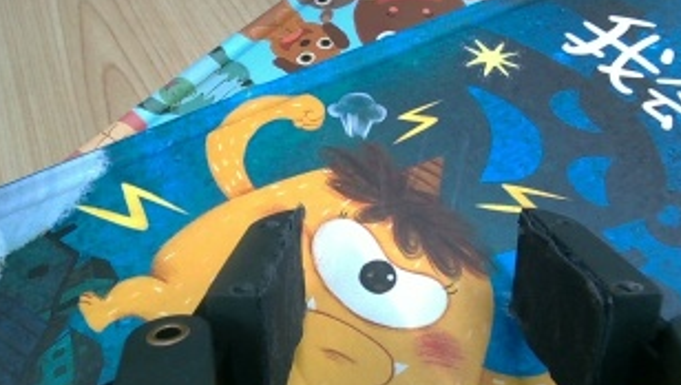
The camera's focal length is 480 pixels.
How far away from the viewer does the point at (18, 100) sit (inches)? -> 7.6 inches.
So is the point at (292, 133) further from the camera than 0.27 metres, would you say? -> No.
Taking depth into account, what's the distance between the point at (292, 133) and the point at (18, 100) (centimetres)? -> 12.5 centimetres.
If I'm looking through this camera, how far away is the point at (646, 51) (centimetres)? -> 14.8 centimetres.
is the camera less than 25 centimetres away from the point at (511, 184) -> Yes.
